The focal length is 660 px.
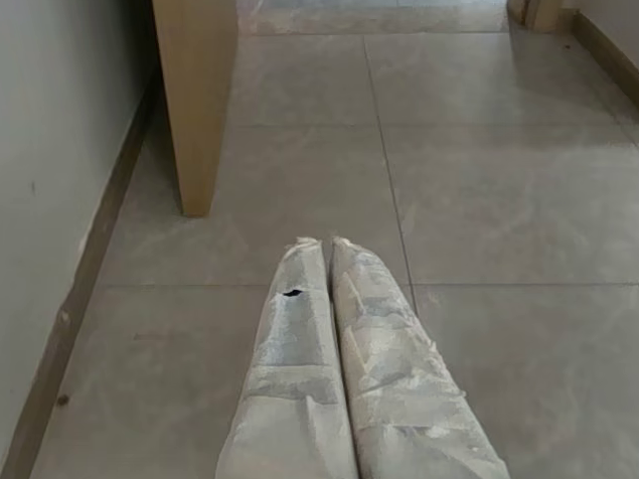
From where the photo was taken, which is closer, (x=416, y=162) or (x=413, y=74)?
(x=416, y=162)

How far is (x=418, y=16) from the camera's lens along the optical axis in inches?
91.35

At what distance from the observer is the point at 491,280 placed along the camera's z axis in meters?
1.249

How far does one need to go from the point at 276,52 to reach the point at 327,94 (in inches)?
12.88

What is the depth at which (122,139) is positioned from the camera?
1.480 meters

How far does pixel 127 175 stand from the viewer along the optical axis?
1483 millimetres

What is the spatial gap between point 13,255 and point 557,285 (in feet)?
3.073

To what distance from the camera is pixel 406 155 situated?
1.596m

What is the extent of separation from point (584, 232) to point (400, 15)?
4.101ft

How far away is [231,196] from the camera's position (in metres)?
1.452

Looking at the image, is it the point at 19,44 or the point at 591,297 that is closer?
the point at 19,44

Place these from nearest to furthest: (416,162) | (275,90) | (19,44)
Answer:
(19,44) → (416,162) → (275,90)

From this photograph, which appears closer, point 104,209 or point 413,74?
point 104,209

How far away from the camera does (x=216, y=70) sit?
155.0cm

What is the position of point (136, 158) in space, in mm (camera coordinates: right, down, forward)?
(-441, -192, 1567)

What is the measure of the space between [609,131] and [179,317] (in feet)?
3.882

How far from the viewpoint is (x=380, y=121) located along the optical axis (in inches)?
68.16

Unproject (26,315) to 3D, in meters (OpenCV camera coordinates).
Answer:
(-0.424, 0.110, 0.915)

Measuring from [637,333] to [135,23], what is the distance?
1325 mm

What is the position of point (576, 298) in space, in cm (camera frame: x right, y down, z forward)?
(45.9, 10.9, 121.4)

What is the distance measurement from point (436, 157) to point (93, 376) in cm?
95.1

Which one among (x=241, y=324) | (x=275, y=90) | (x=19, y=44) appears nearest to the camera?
(x=19, y=44)

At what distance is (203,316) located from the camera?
114.7cm
